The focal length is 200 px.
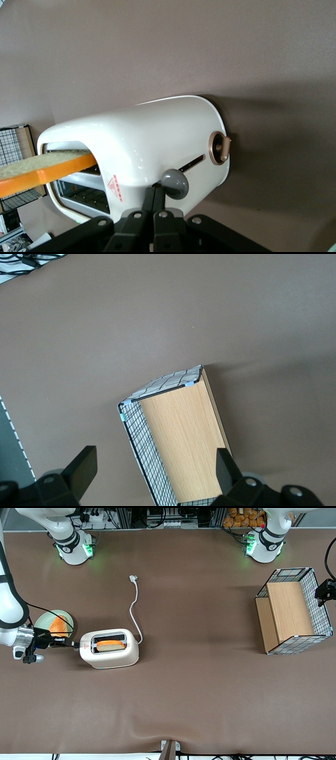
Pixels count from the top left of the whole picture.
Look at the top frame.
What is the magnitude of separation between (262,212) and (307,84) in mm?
168

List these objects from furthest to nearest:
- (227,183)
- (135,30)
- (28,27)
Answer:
(28,27), (135,30), (227,183)

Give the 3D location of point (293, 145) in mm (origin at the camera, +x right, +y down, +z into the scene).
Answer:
(138, 22, 225)

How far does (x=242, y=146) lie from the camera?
0.26m

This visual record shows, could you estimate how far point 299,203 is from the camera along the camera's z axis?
0.765 feet

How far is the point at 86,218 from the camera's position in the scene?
23.2 cm

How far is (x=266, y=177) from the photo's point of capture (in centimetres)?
25.1

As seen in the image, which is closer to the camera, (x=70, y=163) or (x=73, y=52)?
(x=70, y=163)

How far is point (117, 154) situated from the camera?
0.540 feet

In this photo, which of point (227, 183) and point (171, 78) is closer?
point (227, 183)

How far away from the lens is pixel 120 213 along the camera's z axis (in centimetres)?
17.5

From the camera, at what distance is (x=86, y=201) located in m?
0.25

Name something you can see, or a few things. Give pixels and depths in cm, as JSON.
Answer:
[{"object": "toaster button", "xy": [175, 183], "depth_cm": 15.3}]

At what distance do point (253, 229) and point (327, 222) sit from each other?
89 millimetres

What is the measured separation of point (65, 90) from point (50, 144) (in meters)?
0.33

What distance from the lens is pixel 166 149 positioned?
0.18m

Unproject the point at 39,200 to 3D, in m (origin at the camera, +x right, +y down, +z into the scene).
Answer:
(-0.625, 0.352, 0.954)

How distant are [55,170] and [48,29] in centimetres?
50.6
